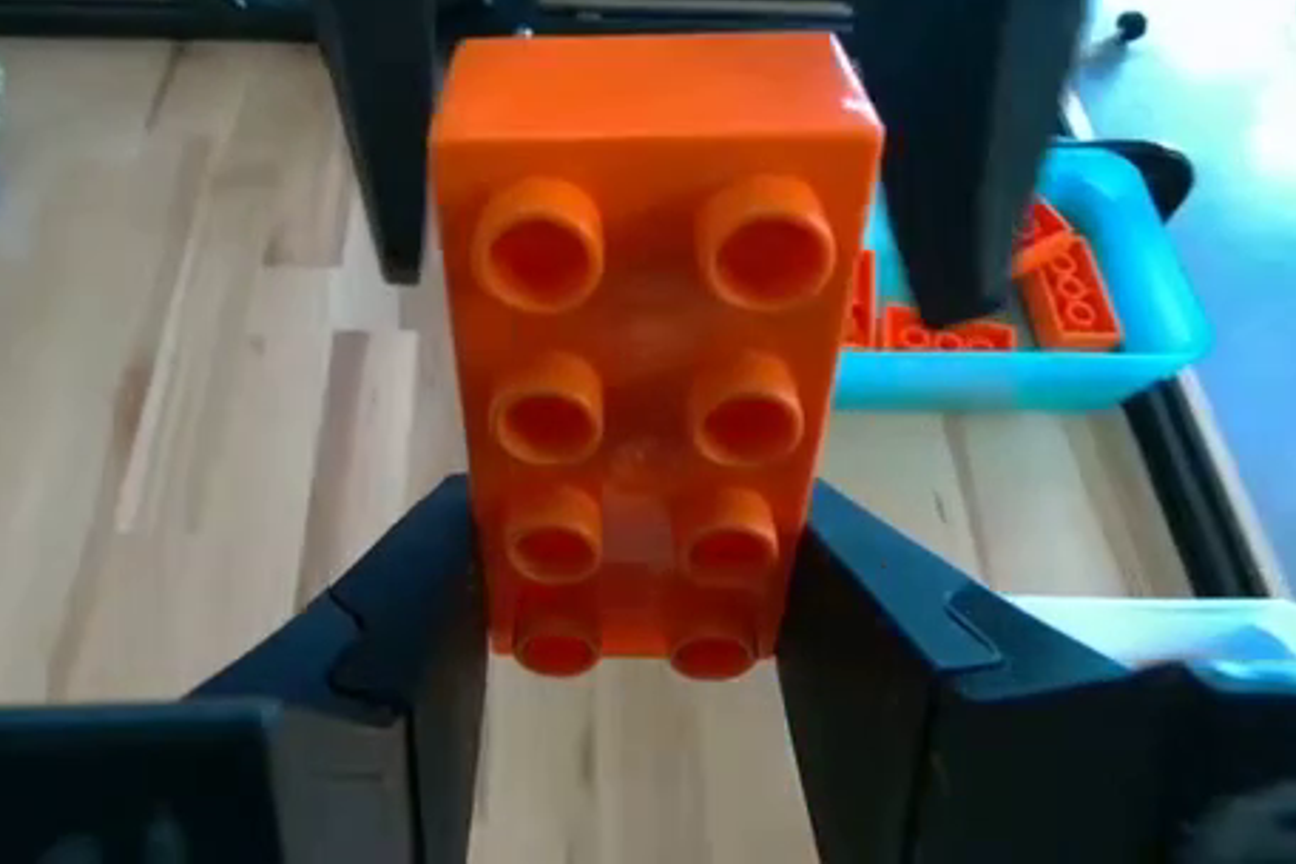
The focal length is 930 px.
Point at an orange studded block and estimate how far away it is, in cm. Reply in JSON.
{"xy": [652, 328], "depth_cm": 7.4}
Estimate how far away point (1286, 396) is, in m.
1.455
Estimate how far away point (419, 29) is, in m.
0.101
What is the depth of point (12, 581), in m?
0.407
